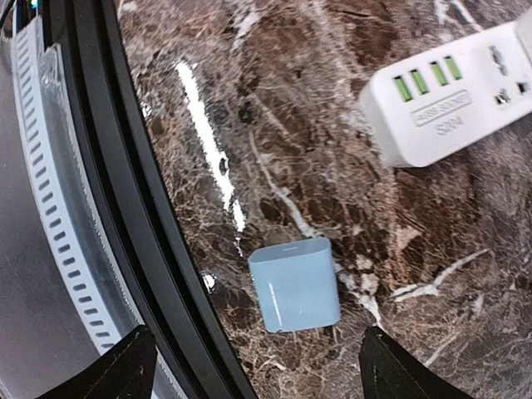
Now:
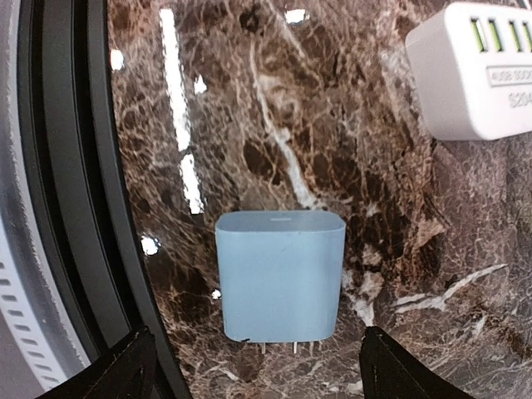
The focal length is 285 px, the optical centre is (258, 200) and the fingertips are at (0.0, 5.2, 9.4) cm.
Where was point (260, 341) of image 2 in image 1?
[289, 330]
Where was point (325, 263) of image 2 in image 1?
[319, 273]
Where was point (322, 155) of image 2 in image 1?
[312, 200]
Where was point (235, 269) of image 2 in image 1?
[263, 285]
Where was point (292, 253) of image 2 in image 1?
[296, 269]
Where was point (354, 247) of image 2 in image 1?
[349, 258]
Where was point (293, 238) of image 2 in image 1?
[297, 261]
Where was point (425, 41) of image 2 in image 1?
[369, 100]
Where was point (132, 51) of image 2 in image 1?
[171, 150]
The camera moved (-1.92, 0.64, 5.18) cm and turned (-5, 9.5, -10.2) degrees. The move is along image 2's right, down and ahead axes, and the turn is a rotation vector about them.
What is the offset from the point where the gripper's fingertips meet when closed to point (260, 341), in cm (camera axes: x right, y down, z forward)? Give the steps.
Same point in image 1: (289, 330)
Lens distortion: too large to triangulate
Estimated depth ≈ 9.1 cm
Right of the camera ≈ 0.1 cm
Down from the camera ≈ 4.9 cm
From the fingertips = (right, down, depth) − fingertips = (0.1, 4.9, 9.1) − (0.0, 5.2, 9.4) = (0.1, -0.3, -0.3) cm
Between the fingers? yes
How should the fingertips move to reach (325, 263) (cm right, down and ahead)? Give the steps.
Same point in image 1: (319, 273)
Lens distortion: small
Corrected for the turn = (319, 273) rotated by (5, -9.5, 10.2) degrees = (259, 251)
Disparity in x = 259 − 325 = -66 px
Pixels from centre = 259 − 258 = 1 px
Depth = (focal length × move right − pixels from centre × move ahead) ÷ disparity = (285 × (-1.92) − 1 × 5.18) ÷ (-66) = (-547.2 − 5.18) ÷ (-66) = -552.38 ÷ (-66) = 8.4 cm
Right of the camera = (x − centre x) × depth ÷ focal length = (325 − 258) × 8.4 ÷ 285 = 2.0 cm
Down from the camera = (y − centre y) × depth ÷ focal length = (263 − 200) × 8.4 ÷ 285 = 1.9 cm
From the fingertips = (right, down, depth) − fingertips = (2.0, 1.9, 8.4) − (0.0, 5.2, 9.4) = (2.0, -3.3, -1.0) cm
Between the fingers? no
